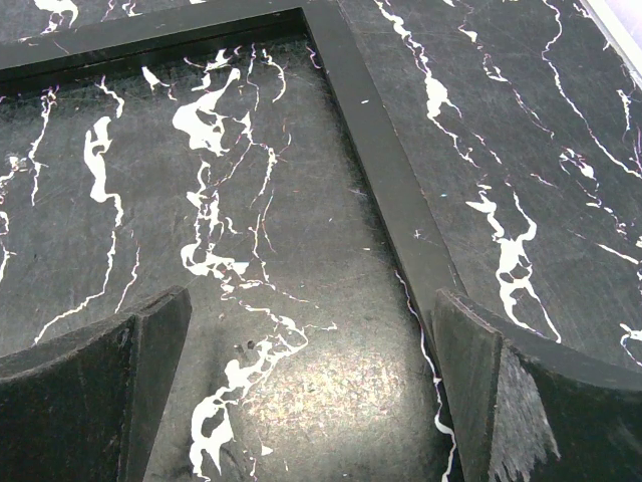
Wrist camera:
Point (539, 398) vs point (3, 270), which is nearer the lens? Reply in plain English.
Point (539, 398), by the look of it.
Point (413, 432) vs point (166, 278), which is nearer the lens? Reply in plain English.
Point (413, 432), by the look of it.
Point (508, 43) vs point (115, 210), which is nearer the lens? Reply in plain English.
Point (115, 210), by the look of it.
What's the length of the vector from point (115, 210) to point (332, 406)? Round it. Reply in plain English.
Roughly 13 cm.
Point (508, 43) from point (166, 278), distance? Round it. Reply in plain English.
About 23 cm apart.
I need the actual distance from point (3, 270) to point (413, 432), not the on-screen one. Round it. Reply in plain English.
Approximately 19 cm.
